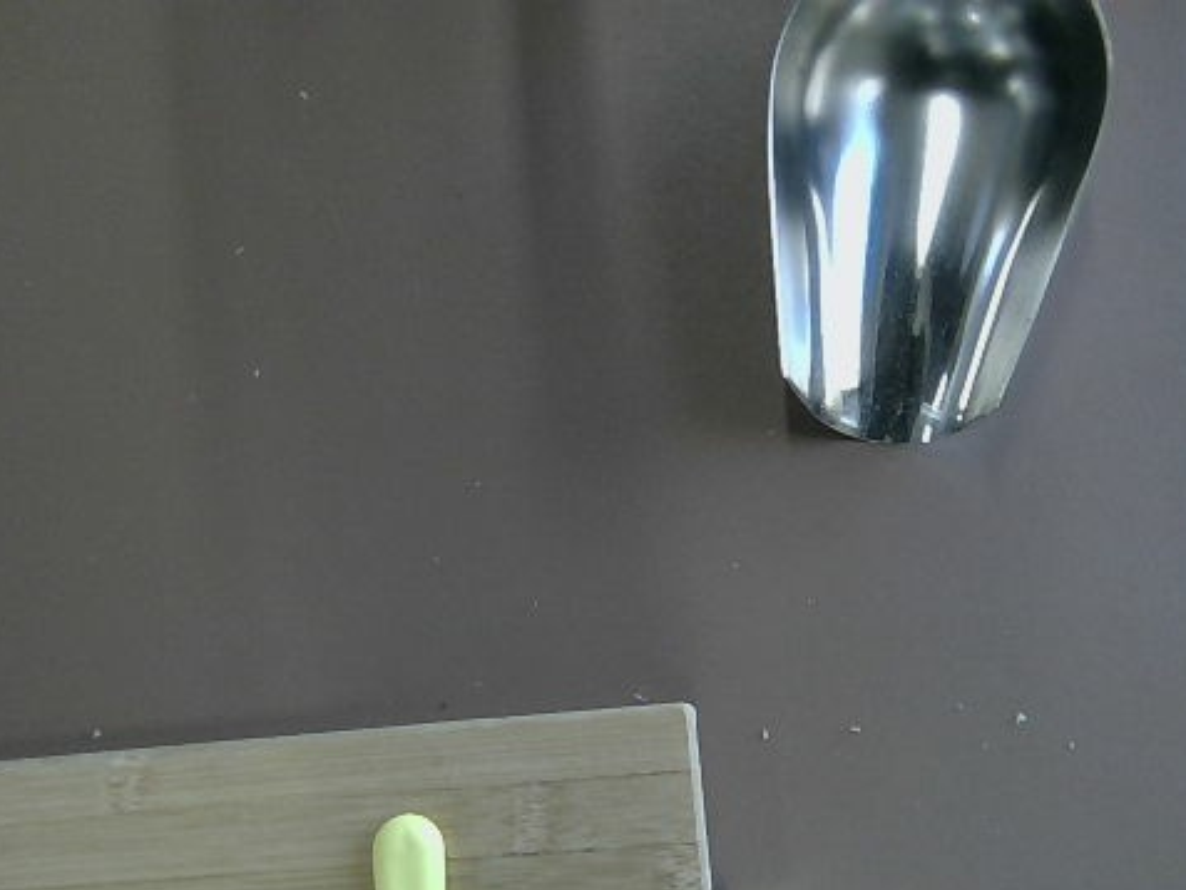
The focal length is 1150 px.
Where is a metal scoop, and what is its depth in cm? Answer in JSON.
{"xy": [931, 202], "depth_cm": 34.4}
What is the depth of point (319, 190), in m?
0.390
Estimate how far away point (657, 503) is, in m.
0.376
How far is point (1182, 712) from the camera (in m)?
0.359
